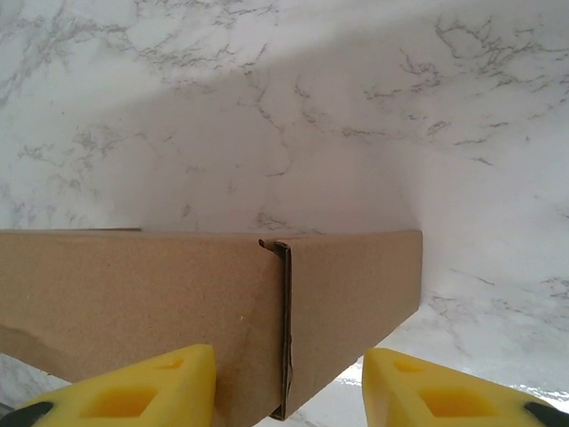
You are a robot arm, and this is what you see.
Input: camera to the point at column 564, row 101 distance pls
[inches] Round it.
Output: around 8 in
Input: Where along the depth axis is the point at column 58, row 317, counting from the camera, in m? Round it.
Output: around 0.16 m
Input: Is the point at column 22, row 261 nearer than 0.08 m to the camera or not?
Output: no
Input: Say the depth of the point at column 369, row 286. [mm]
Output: around 165 mm
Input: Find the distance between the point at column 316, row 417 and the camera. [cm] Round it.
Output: around 29 cm
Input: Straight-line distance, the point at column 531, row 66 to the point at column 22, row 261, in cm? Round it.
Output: around 28 cm
